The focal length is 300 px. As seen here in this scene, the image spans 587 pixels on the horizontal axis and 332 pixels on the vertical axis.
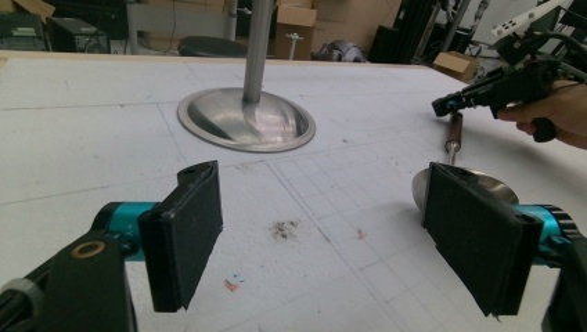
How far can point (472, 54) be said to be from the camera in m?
3.762

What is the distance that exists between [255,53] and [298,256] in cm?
19.9

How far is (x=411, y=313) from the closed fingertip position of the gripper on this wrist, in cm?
11.3

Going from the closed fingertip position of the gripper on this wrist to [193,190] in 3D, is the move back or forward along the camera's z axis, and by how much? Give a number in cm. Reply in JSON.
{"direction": "back", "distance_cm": 3.6}

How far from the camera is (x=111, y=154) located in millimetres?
235

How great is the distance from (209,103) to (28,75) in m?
0.192

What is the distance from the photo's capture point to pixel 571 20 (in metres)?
2.960

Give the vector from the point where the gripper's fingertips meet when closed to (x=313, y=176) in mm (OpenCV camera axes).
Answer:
(8, 2, 151)

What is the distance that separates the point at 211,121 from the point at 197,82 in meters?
0.118

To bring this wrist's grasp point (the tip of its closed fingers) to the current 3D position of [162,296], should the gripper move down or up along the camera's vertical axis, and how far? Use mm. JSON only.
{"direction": "down", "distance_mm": 23}

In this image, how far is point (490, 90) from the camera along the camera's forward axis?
383mm

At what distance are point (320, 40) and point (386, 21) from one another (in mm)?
863

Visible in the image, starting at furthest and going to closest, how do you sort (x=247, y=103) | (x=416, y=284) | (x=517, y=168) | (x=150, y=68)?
(x=150, y=68) → (x=517, y=168) → (x=247, y=103) → (x=416, y=284)

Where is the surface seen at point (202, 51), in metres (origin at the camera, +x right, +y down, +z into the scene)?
(-0.350, -0.439, 1.153)

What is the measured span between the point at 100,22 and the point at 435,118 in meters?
2.676

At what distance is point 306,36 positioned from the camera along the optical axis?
221.2 cm

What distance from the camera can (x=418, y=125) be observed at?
0.412 m

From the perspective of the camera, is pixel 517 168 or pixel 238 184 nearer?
pixel 238 184

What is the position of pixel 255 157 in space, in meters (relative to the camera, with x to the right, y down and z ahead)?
(-0.034, -0.008, 0.271)

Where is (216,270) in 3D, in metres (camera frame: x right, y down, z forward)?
(-0.044, 0.059, 0.170)

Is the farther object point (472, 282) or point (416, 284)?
point (416, 284)

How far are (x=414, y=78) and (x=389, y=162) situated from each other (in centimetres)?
39.6

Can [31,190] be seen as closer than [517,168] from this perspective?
Yes

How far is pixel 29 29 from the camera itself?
1.228 metres

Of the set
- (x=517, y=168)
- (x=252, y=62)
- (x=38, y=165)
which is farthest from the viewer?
(x=517, y=168)

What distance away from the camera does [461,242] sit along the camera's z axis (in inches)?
3.22

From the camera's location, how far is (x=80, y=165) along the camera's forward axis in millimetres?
218
